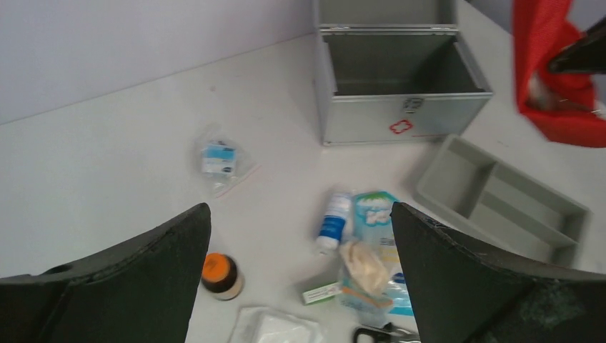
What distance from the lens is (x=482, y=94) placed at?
0.458 meters

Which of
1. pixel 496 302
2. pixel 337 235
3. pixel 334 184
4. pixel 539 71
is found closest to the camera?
pixel 496 302

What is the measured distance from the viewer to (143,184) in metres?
0.475

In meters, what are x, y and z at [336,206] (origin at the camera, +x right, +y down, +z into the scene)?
(0.044, 0.046, 0.444)

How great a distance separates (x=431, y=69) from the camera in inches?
23.81

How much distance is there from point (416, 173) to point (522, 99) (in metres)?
0.297

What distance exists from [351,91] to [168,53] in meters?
0.347

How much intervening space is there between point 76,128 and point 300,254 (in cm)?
43.6

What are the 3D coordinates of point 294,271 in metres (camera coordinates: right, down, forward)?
(-0.016, 0.133, 0.422)

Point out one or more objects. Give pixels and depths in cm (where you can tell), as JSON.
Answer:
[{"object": "clear packet", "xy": [218, 158]}, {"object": "cotton pack", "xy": [376, 210], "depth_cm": 45.8}, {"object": "orange cap", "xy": [222, 275], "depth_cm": 32.7}, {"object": "blue-white bottle", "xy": [334, 221], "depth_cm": 43.1}, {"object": "green box", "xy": [321, 293], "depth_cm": 37.9}]

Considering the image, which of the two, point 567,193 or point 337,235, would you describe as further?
point 567,193

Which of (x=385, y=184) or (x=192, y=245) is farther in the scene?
(x=385, y=184)

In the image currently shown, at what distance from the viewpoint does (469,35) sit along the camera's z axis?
2.392ft

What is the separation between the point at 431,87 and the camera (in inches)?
24.47

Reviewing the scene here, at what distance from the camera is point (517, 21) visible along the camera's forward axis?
0.216m

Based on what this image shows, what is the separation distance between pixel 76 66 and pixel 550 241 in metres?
0.794

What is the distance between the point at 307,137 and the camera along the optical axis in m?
0.542

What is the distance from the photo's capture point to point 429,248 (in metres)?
0.105
